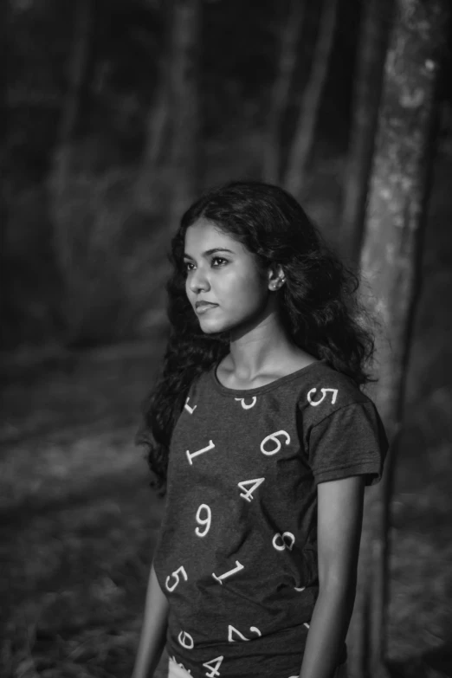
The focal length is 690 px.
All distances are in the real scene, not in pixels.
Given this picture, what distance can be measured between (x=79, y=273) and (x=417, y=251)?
8.86 meters

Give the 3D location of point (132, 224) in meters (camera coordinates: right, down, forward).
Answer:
(-1.50, -1.83, 11.03)

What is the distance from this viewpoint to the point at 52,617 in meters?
3.57

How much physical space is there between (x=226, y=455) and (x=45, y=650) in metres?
2.12

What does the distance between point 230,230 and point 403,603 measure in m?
2.78

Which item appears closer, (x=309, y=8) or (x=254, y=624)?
(x=254, y=624)

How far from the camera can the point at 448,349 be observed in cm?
634

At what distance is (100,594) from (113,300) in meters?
7.20

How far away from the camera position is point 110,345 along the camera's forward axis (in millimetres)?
10305

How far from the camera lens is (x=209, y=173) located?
11.5 m

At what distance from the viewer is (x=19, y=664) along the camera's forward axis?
10.1 feet

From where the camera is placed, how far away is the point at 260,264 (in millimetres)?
1823

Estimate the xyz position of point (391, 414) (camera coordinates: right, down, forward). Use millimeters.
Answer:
(672, 305, 2799)

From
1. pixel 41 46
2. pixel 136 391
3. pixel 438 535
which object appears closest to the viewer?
pixel 438 535

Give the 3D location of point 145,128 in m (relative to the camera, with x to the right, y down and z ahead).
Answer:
(-1.72, -4.53, 14.87)

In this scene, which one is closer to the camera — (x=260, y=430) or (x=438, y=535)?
(x=260, y=430)

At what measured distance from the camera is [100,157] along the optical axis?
1310cm

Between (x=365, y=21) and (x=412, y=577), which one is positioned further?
(x=365, y=21)

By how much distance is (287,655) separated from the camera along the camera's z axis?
166 centimetres

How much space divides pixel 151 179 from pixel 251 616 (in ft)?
34.4

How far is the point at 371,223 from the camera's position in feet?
9.16

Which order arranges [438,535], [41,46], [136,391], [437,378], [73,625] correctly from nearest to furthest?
1. [73,625]
2. [438,535]
3. [437,378]
4. [136,391]
5. [41,46]

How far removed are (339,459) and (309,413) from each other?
0.13m
